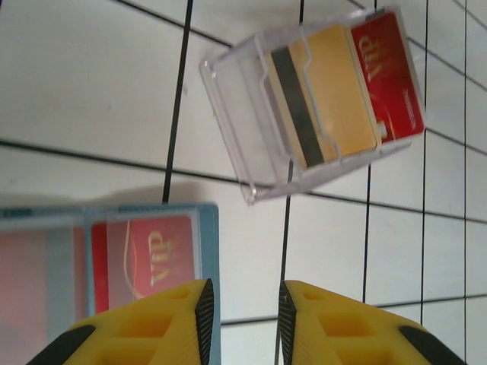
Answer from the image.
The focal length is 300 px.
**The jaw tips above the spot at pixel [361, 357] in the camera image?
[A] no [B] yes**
[B] yes

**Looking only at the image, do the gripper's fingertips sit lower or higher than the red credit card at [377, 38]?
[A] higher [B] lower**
[B] lower

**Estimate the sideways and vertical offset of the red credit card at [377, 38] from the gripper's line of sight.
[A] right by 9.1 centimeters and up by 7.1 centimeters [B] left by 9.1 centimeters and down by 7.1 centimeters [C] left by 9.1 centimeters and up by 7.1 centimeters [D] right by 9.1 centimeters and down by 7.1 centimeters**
[A] right by 9.1 centimeters and up by 7.1 centimeters

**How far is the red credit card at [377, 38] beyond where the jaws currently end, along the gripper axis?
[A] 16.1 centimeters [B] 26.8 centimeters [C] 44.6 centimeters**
[A] 16.1 centimeters

